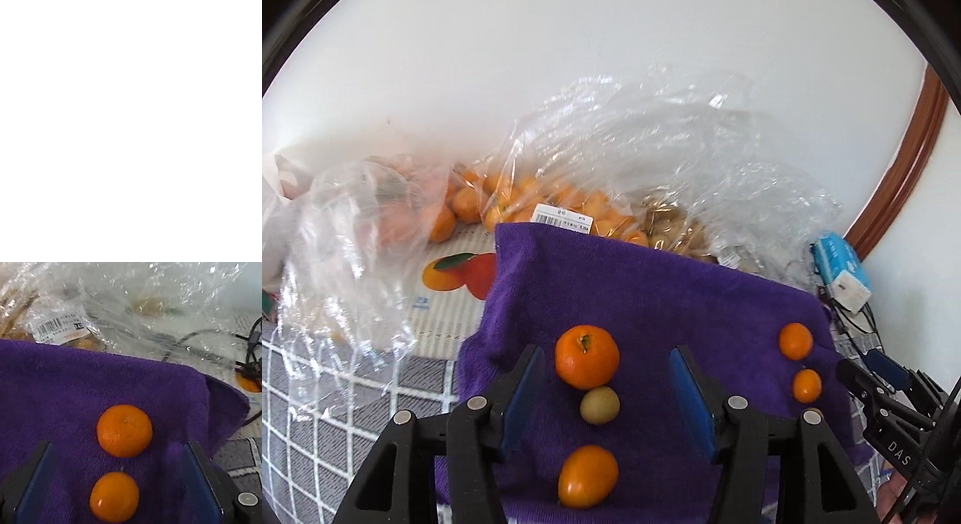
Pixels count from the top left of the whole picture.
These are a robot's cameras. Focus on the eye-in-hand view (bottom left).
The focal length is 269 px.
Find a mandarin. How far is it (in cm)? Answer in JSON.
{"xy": [124, 430], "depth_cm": 18.4}
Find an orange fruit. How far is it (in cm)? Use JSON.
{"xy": [114, 496], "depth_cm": 15.2}
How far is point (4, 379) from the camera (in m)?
0.236
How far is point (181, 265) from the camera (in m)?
0.238
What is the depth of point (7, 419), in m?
0.211
